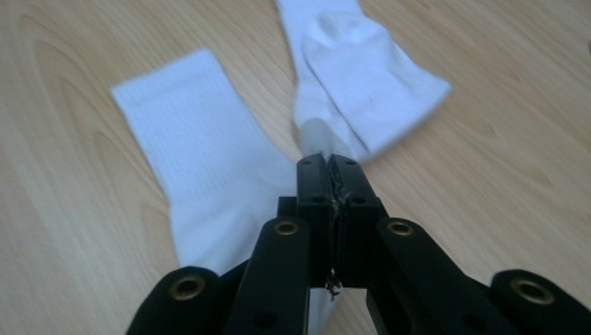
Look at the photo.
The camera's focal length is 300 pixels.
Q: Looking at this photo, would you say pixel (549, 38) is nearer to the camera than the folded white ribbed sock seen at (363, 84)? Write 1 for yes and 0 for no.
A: 0
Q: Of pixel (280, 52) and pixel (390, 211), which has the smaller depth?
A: Should be pixel (390, 211).
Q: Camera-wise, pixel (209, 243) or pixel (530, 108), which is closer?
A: It looks like pixel (209, 243) is nearer.
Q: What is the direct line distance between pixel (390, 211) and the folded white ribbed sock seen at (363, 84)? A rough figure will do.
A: Best guess: 9 cm.
